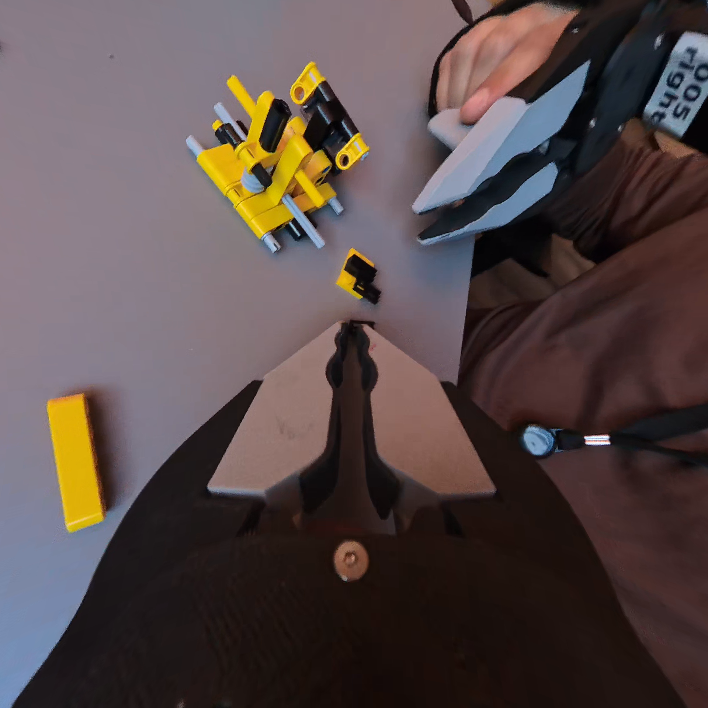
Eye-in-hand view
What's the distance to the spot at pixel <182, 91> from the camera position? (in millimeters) about 132 mm
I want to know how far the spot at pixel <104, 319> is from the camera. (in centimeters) about 10.3 cm
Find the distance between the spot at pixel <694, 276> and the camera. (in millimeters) about 231 mm
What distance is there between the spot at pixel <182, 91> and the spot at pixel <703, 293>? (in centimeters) about 35.8 cm
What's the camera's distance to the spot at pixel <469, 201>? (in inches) about 6.8 in
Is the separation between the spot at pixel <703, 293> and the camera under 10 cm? nope
